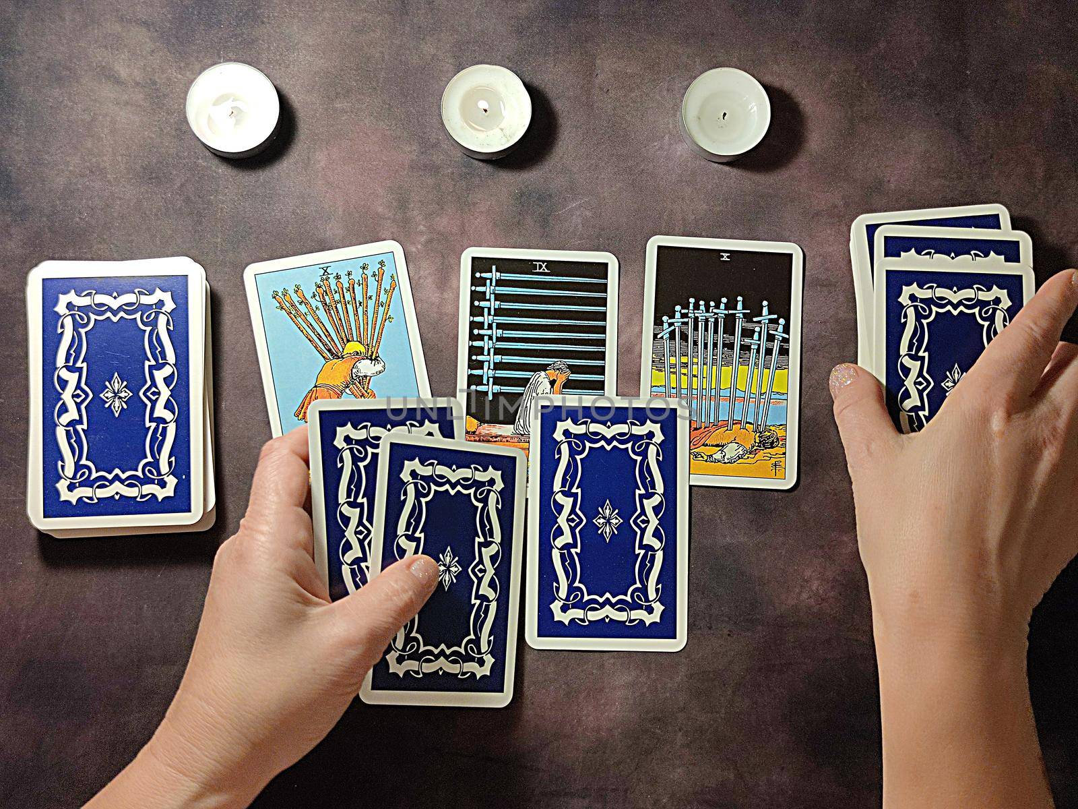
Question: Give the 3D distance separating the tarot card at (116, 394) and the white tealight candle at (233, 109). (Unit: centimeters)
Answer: Just about 12.7 cm.

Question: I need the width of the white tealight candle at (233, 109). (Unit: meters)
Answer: Something like 0.038 m.

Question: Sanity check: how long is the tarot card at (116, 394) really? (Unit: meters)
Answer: 0.107 m.

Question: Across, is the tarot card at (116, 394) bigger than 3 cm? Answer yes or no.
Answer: Yes

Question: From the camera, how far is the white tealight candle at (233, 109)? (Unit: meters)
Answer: 0.442 m from the camera.

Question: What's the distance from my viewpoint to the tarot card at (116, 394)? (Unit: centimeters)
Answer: Depth: 43.0 cm.

